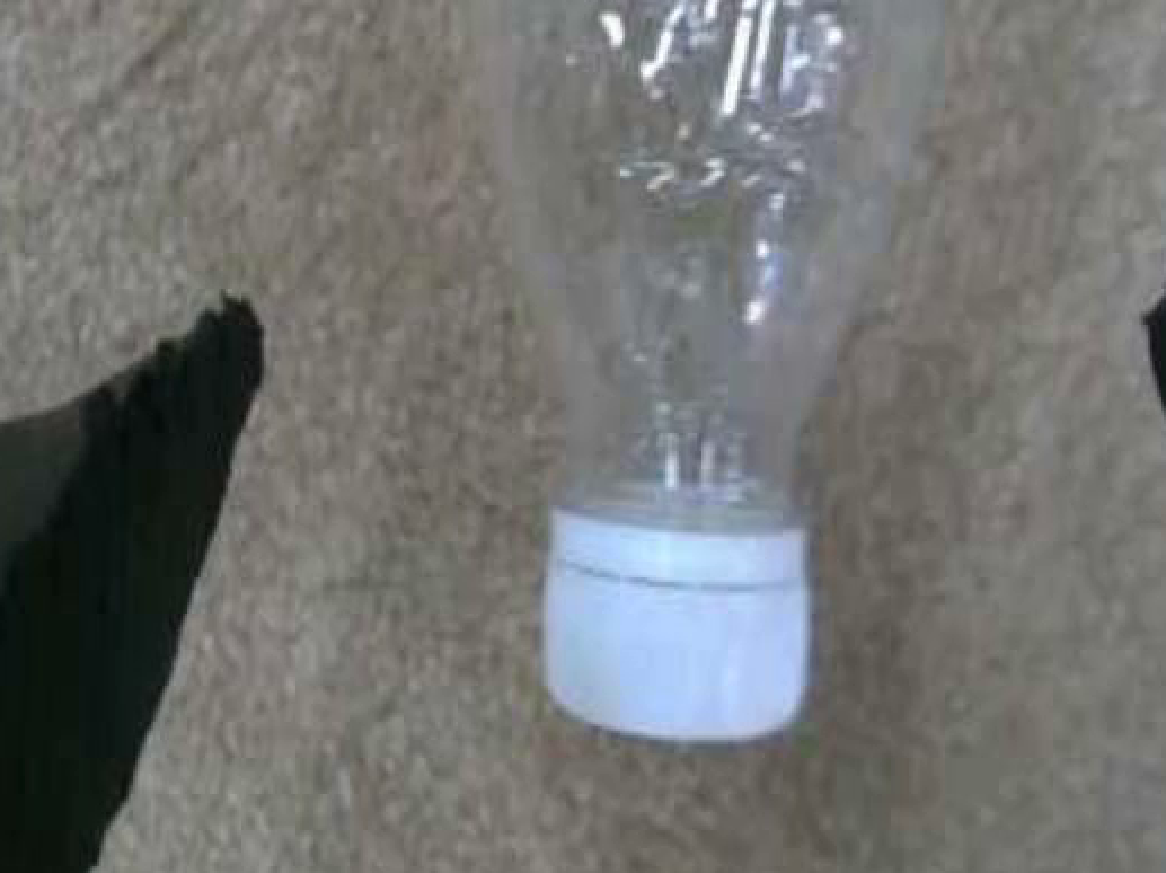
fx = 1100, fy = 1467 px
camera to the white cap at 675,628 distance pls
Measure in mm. 116
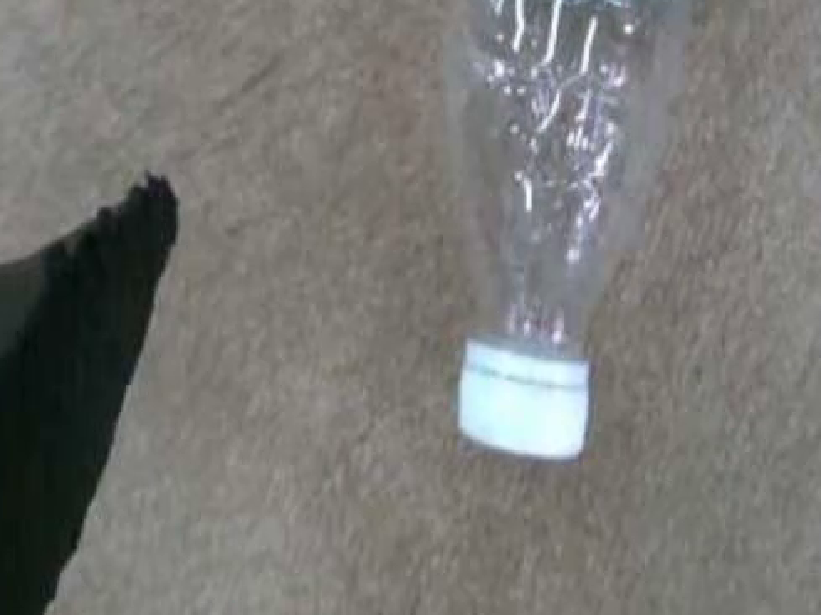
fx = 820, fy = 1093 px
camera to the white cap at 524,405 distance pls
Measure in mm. 185
